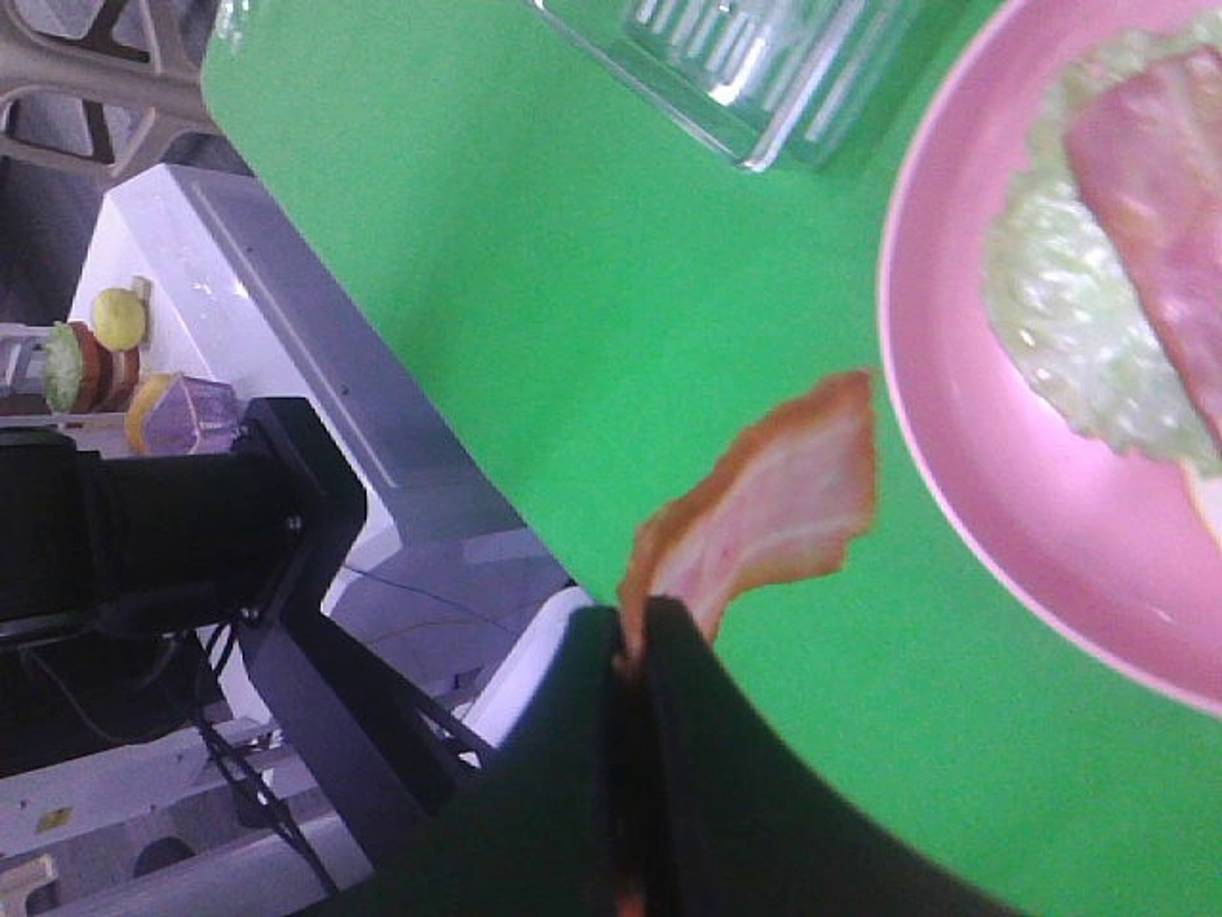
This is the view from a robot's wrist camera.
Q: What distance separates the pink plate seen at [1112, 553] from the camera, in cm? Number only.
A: 28.0
